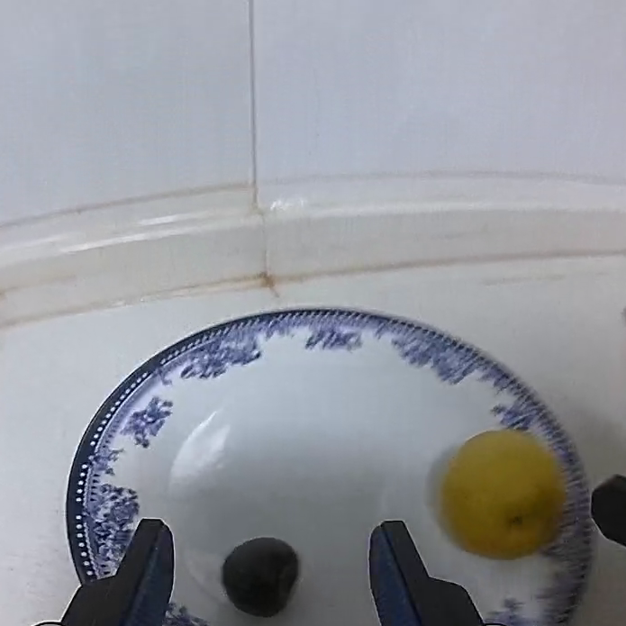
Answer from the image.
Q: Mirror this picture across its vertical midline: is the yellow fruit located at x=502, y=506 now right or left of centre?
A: left
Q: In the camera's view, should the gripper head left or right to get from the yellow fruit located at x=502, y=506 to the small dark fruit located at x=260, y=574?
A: left
